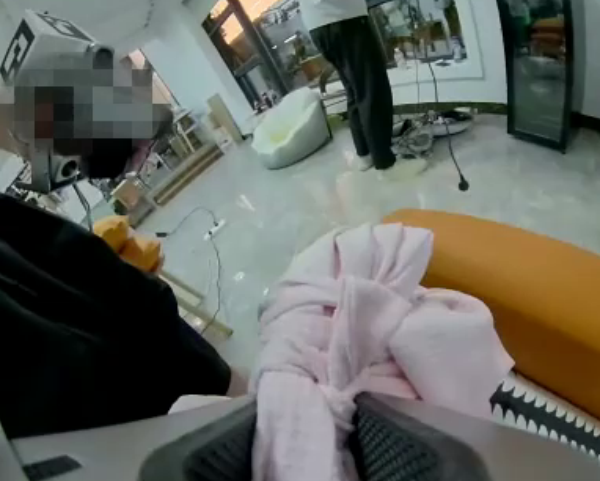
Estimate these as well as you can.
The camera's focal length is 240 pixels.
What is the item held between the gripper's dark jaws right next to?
It is next to a rounded orange-brown piece that looks like furniture.
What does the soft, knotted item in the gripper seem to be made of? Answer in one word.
Fabric
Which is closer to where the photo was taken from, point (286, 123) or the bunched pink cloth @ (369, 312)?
the bunched pink cloth @ (369, 312)
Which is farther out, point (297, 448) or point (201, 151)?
point (201, 151)
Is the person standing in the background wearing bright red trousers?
No, the person's trousers are dark.
